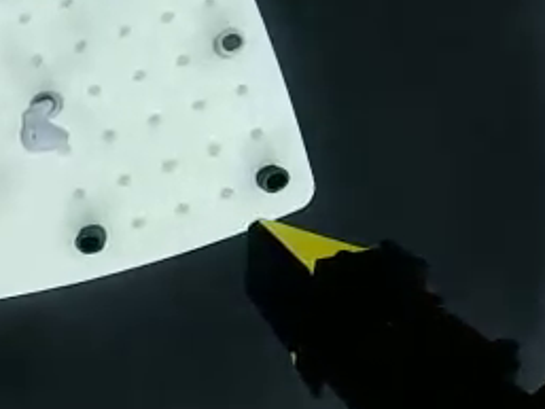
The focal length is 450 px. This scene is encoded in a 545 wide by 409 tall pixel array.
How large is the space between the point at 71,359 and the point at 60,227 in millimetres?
72

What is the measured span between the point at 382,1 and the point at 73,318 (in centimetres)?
21.3

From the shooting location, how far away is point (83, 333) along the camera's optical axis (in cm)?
19.7

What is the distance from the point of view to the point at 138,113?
0.580ft

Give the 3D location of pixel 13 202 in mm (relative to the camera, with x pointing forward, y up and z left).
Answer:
(169, -3, 108)

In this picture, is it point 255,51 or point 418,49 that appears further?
point 418,49

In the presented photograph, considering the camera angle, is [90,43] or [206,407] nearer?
[90,43]

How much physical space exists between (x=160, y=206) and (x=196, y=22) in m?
0.08

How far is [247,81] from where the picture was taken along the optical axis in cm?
18.8

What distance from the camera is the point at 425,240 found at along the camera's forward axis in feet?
0.79

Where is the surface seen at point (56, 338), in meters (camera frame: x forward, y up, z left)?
(0.194, -0.070, 0.096)

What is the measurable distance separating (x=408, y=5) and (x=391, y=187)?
0.09 meters

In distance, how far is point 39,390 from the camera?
0.20m

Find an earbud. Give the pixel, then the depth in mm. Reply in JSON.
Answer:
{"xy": [45, 126], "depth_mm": 140}

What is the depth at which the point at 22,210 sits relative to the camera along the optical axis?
0.561 feet

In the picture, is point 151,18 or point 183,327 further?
point 183,327

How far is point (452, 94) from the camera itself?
22.9 centimetres

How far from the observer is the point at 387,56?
0.21 meters
